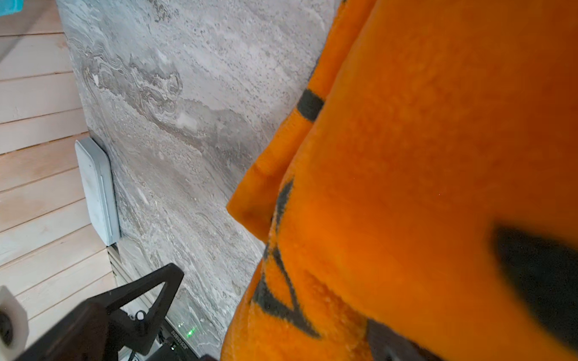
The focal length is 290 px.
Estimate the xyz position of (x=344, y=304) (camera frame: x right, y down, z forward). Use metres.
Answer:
(0.015, 0.032, 0.089)

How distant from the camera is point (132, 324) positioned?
211 millimetres

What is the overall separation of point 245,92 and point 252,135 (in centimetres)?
3.2

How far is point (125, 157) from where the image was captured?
15.94 inches

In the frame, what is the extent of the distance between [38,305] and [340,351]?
0.74m

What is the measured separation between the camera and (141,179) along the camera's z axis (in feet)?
1.29

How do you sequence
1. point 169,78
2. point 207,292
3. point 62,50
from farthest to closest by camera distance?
point 62,50 → point 207,292 → point 169,78

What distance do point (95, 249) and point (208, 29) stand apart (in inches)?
24.16

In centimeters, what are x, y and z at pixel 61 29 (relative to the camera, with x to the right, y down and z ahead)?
(-39.3, -24.3, 41.7)

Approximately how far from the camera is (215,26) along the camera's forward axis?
0.20 metres

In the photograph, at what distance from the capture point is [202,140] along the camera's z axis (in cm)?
26.5

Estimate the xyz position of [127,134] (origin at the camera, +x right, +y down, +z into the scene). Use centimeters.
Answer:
(-23.1, -6.0, 37.4)

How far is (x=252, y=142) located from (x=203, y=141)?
6.8 centimetres

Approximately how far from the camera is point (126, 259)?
0.60 m

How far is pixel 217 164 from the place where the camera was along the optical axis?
266mm

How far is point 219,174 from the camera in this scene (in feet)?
0.88

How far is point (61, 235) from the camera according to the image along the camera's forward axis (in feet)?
1.76

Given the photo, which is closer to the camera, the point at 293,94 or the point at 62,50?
the point at 293,94

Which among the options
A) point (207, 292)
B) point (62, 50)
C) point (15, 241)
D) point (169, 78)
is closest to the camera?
point (169, 78)

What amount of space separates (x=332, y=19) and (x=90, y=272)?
0.74 meters

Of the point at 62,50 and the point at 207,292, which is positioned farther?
the point at 62,50

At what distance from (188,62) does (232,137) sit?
0.08 metres
